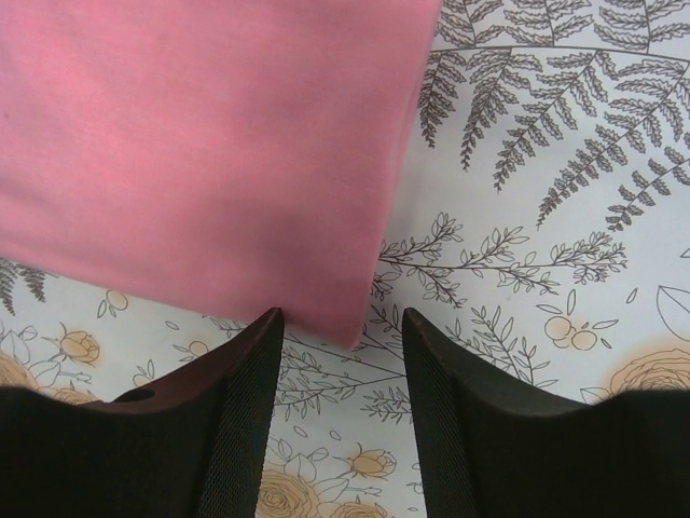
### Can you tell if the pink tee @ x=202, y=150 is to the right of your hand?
No

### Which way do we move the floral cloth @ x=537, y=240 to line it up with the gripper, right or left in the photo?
Left

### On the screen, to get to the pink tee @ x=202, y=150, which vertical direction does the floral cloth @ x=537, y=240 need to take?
Up

